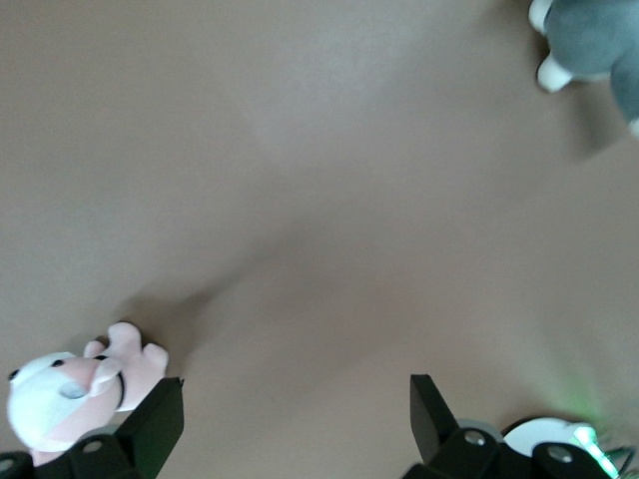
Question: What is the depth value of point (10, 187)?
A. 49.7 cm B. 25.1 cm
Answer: A

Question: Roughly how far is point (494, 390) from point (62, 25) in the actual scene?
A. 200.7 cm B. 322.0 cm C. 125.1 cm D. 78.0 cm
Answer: D

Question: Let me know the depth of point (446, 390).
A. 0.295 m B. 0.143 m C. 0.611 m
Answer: C

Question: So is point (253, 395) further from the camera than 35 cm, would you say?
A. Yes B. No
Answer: A

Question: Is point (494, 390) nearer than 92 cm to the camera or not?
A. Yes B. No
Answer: A

